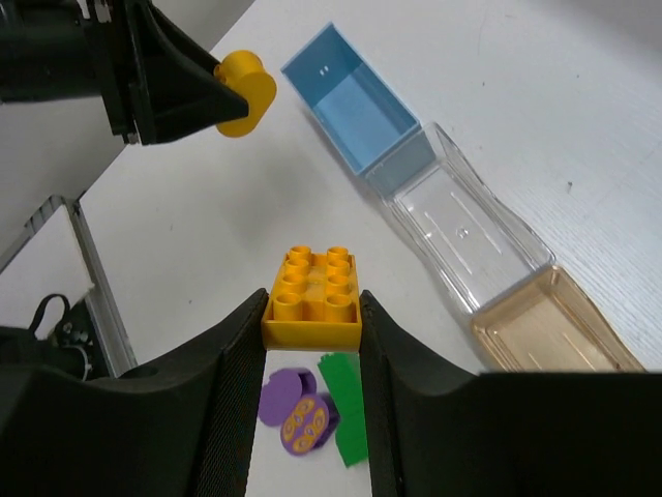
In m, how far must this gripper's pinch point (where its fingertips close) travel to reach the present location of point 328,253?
0.03

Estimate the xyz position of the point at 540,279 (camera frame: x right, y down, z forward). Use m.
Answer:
(0.155, 0.018, 0.298)

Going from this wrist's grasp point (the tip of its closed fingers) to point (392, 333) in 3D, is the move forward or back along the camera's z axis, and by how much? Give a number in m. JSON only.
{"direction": "back", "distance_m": 0.047}

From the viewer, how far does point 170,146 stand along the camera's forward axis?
24.20 inches

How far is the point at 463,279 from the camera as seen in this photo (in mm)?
383

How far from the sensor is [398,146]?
0.37 metres

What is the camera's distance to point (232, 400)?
0.09m

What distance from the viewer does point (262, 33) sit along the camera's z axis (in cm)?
57.7

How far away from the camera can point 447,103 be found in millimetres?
427

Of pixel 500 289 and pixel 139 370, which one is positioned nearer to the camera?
pixel 139 370

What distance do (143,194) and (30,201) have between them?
265 mm

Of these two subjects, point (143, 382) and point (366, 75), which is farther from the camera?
point (366, 75)

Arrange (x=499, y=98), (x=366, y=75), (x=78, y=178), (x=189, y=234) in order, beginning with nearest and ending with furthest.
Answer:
(x=499, y=98) → (x=366, y=75) → (x=189, y=234) → (x=78, y=178)

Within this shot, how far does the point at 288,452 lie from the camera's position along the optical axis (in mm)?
426

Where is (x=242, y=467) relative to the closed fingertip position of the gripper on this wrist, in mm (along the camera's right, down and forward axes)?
(-16, 38, -47)

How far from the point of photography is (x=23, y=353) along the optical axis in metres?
0.48

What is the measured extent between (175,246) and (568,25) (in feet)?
1.72

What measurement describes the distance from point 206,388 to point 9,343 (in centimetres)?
54.5

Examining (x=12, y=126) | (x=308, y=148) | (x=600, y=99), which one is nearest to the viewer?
(x=600, y=99)

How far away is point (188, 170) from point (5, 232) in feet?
1.40

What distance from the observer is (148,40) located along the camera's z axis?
239 mm

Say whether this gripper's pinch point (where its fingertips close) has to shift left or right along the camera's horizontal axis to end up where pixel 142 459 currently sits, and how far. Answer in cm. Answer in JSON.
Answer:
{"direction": "left", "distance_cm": 2.0}

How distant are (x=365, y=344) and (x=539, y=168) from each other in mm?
334

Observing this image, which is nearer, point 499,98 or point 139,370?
point 139,370

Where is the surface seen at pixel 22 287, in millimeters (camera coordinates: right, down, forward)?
(-546, 58, 707)

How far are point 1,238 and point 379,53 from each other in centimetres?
74.4

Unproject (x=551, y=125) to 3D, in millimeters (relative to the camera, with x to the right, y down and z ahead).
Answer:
(206, -120, 375)
